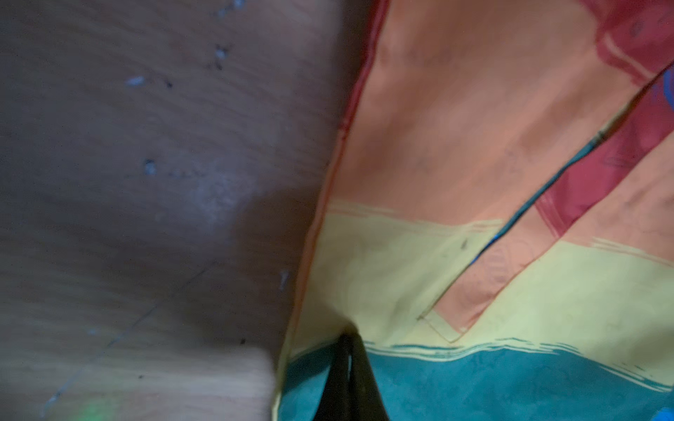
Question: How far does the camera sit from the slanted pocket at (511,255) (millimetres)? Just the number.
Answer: 92

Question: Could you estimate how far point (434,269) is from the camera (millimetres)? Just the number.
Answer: 86

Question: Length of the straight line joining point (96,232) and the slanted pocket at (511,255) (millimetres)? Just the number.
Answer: 139

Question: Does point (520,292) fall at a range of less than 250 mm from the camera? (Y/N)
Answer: Y.

